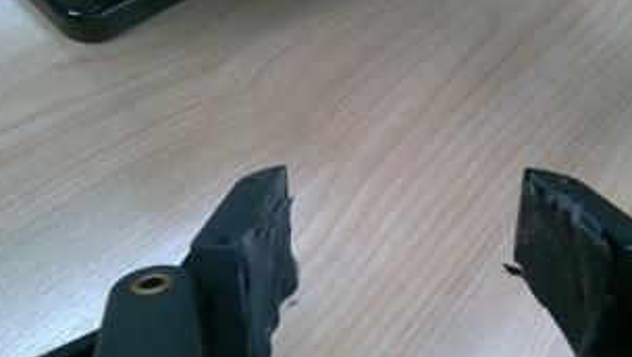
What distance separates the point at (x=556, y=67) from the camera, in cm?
about 24.2 centimeters
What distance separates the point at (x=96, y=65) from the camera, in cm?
about 18.3 centimeters
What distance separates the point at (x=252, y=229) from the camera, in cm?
about 8.1 centimeters
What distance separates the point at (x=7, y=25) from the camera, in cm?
about 18.2 centimeters
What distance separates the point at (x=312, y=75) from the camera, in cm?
about 20.4 centimeters
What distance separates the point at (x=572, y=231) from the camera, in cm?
about 8.0 centimeters
